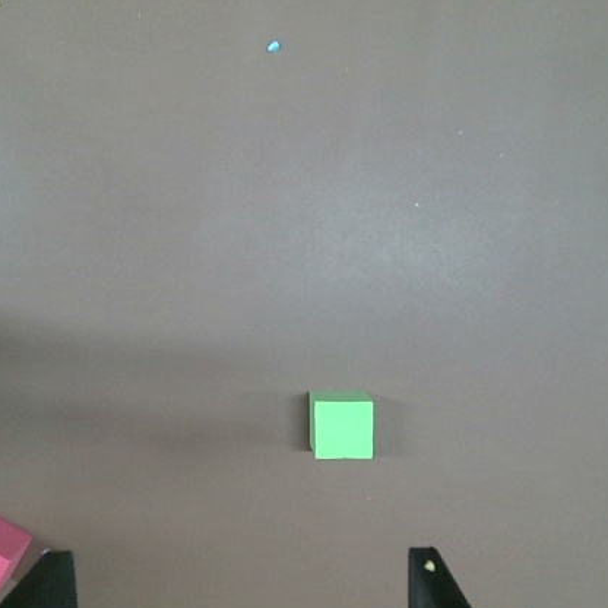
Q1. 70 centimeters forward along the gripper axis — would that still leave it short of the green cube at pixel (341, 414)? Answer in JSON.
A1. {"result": false}

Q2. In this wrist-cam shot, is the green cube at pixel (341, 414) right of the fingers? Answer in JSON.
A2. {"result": true}

